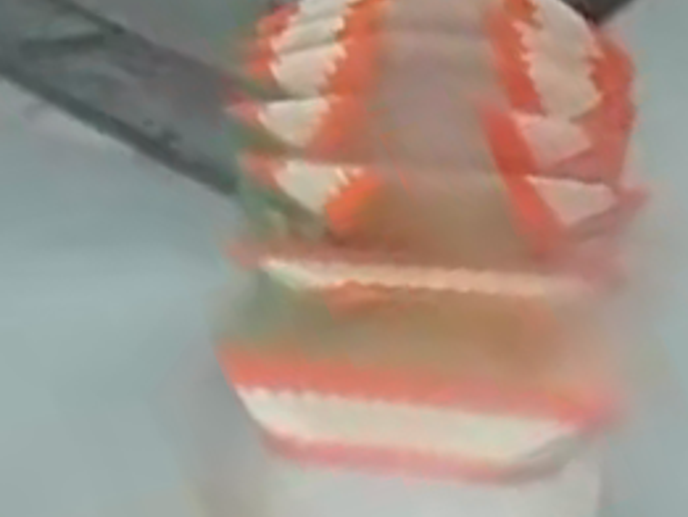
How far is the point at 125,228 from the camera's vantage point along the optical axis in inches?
27.97

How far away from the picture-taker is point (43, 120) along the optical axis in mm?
723

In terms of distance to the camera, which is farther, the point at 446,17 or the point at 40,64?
the point at 40,64

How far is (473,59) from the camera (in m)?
0.441

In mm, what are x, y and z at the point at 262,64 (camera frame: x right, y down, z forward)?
(-21, -50, 455)

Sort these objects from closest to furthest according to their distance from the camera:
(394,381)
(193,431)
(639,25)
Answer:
(394,381) < (193,431) < (639,25)

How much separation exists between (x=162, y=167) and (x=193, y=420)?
103 millimetres

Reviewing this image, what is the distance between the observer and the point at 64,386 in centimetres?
71.4

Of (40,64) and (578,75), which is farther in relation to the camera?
(40,64)

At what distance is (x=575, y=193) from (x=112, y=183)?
315 mm

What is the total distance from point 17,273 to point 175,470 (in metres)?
0.103

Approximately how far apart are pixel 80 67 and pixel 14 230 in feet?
0.243

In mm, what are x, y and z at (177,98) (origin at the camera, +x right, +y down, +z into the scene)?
(-67, -64, 709)

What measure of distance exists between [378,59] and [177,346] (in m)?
0.284

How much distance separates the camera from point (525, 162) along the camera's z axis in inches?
17.28

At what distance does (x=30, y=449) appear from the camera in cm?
71.8

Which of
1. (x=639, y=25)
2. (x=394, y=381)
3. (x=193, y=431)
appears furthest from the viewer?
(x=639, y=25)

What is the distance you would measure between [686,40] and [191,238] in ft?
0.921

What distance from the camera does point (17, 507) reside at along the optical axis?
720mm

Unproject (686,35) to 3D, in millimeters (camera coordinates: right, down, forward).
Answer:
(164, -107, 836)

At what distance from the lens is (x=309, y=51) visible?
0.448 meters

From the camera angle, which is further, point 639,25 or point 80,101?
point 639,25

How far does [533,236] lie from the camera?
44.2 centimetres
